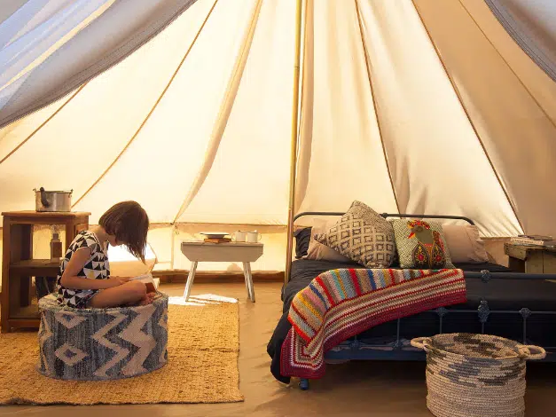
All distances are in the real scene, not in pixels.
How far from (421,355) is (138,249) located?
1450 millimetres

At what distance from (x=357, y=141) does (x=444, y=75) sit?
105 centimetres

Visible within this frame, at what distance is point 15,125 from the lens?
4.41m

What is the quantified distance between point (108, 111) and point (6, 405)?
99.4 inches

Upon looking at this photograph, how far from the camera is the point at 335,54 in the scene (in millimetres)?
4806

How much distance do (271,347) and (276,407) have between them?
36cm

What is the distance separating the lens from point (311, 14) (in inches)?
177

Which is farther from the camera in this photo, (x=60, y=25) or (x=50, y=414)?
(x=50, y=414)

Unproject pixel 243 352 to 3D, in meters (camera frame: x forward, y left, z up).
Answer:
(3.88, 0.20, -0.82)

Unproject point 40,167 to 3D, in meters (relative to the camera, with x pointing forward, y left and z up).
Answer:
(5.01, 1.74, 0.30)

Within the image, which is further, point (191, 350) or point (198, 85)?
point (198, 85)

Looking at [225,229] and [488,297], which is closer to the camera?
[488,297]

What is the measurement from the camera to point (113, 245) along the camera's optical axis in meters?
3.43

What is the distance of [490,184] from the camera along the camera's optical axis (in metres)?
5.30

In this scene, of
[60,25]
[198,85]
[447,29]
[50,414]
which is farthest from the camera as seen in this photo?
[198,85]

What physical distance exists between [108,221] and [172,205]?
9.50ft

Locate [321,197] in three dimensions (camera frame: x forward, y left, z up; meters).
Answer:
(6.00, -0.38, 0.10)

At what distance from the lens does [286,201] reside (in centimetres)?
628

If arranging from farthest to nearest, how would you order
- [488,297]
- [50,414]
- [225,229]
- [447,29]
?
[225,229]
[447,29]
[488,297]
[50,414]

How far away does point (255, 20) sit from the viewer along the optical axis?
457cm

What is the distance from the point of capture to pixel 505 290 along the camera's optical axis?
3.62 metres

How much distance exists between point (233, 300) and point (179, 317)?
2.79ft

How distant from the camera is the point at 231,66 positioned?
498 cm
